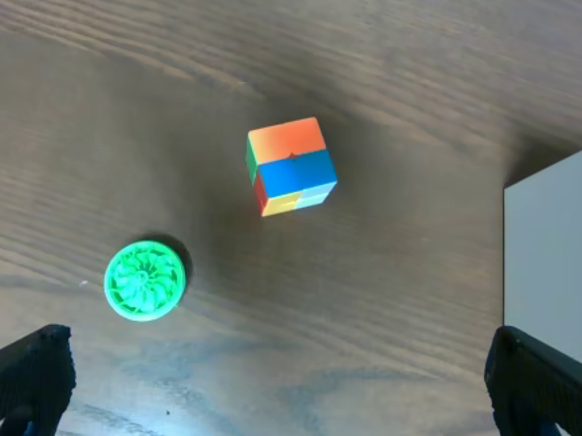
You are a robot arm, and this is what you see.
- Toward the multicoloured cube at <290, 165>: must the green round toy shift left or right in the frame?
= right
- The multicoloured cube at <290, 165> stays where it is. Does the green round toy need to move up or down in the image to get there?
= up
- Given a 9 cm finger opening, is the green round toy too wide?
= no
